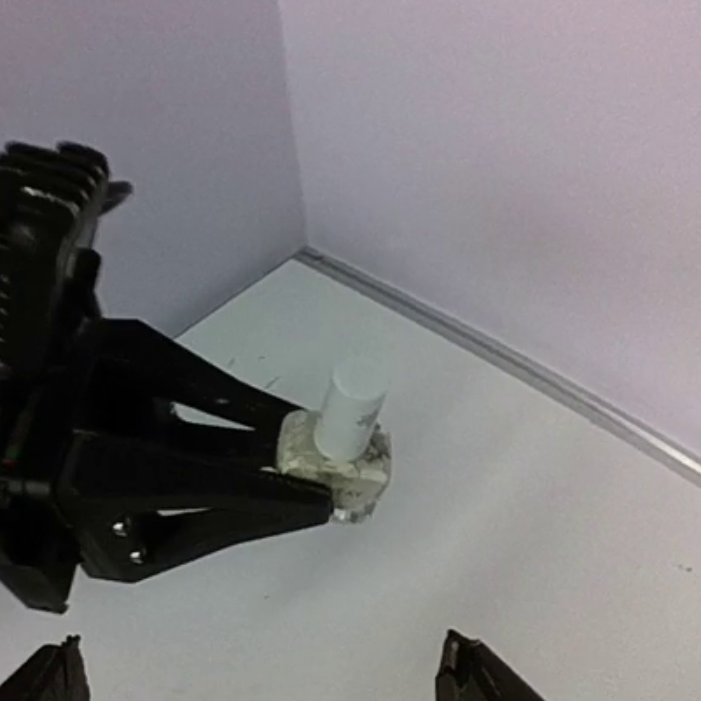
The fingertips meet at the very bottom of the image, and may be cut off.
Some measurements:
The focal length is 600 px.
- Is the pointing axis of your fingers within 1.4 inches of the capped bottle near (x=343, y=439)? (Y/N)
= Y
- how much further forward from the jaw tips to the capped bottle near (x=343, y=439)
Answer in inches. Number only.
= 3.2
